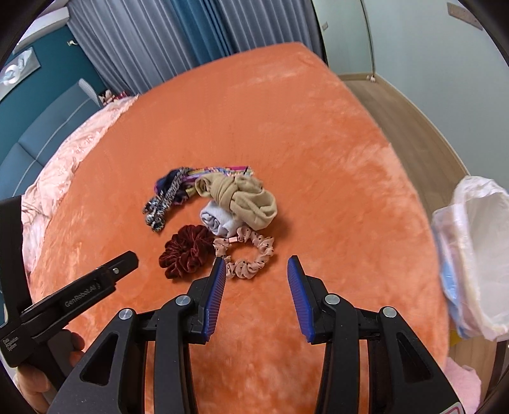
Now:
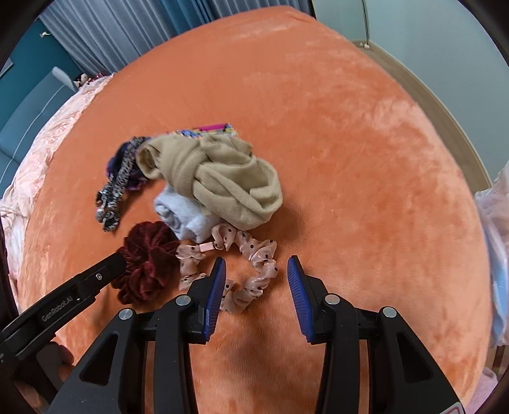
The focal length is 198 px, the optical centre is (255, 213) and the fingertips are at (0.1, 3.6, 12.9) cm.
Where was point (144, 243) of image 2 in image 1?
[190, 237]
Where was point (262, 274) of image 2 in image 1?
[264, 253]
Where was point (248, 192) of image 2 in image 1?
[259, 208]
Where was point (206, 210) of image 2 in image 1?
[236, 217]
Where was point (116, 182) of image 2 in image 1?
[165, 197]
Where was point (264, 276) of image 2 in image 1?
[265, 253]
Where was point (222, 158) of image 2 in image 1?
[246, 189]
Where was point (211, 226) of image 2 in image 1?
[237, 227]
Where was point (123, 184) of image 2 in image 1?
[170, 199]
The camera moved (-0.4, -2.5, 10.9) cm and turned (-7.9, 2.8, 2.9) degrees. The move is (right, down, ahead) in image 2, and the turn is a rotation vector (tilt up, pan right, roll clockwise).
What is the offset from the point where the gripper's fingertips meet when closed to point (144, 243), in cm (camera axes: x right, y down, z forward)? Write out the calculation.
Same point in image 1: (190, 237)
Lens distortion: too large to triangulate
Depth by eye ≈ 16.0 cm
Right of the camera ≈ -10.2 cm
Down from the camera ≈ 2.8 cm
From the fingertips = (right, down, depth) − fingertips = (-10.2, 2.8, 16.0) − (0.1, 3.6, 12.9) = (-10.3, -0.8, 3.1) cm
Between the fingers? no
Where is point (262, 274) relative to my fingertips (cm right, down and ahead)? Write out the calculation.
Same point in image 1: (264, 253)
Lens distortion: small
Corrected for the turn = (264, 253) rotated by (7.9, -2.8, -2.9) degrees = (256, 225)
Disparity in y = 225 − 274 = -49 px
Pixels from centre = 225 − 213 = 12 px
Depth = (focal length × move down − pixels from centre × move ahead) ÷ disparity = (198 × (-2.5) − 12 × 10.9) ÷ (-49) = (-495 − 130.8) ÷ (-49) = -625.8 ÷ (-49) = 12.8 cm
Right of the camera = (x − centre x) × depth ÷ focal length = (262 − 255) × 12.8 ÷ 198 = 0.5 cm
Down from the camera = (y − centre y) × depth ÷ focal length = (274 − 213) × 12.8 ÷ 198 = 3.9 cm
From the fingertips = (right, down, depth) − fingertips = (0.5, 3.9, 12.8) − (0.1, 3.6, 12.9) = (0.4, 0.3, -0.1) cm
Between the fingers? yes
